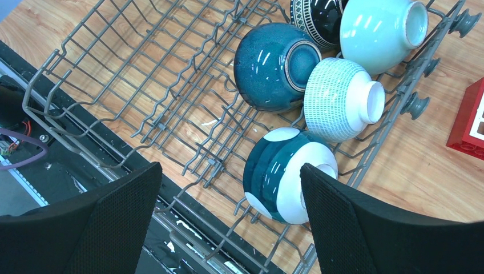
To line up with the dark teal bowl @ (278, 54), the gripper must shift right.
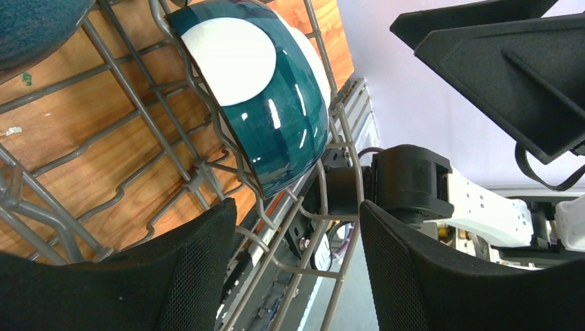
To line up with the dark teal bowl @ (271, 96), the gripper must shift left.
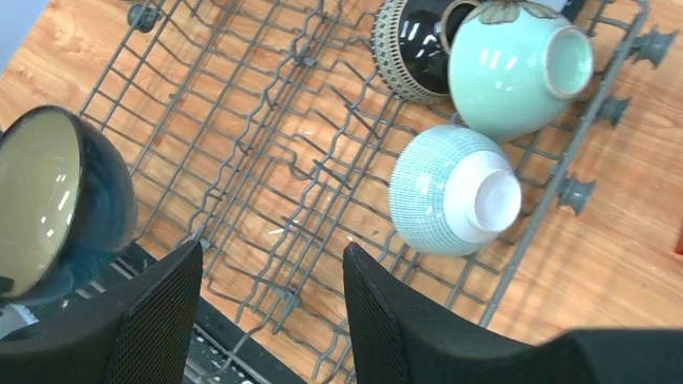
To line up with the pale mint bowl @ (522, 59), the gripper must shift right.
